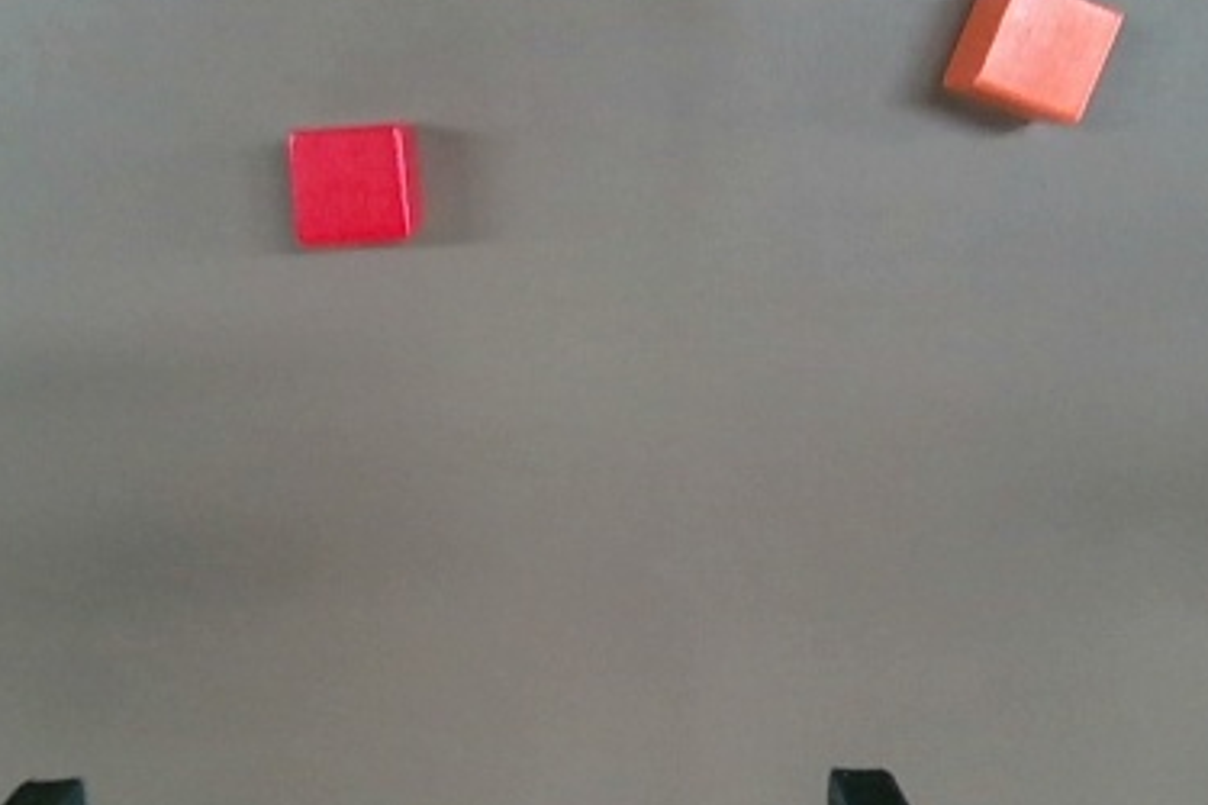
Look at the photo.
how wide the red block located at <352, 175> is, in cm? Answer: About 5.4 centimetres.
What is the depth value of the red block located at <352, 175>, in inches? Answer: About 21.1 inches.
